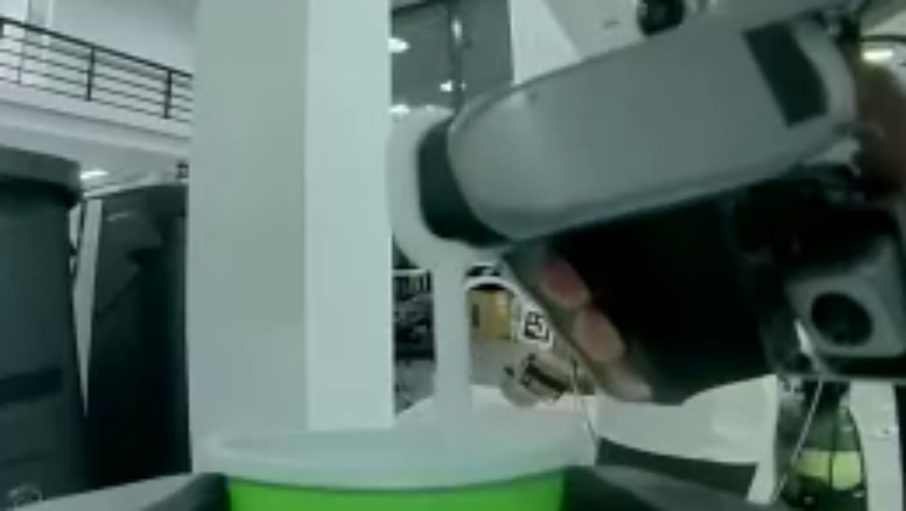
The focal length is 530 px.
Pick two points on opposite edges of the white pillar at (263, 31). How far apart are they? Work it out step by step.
Real size ≈ 28.9 cm
Edges: (197, 31), (386, 31)
Size in the image = 386 - 197 = 189 px
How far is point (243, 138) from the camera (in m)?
0.701
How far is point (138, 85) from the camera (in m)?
5.131
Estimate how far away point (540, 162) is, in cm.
8.1
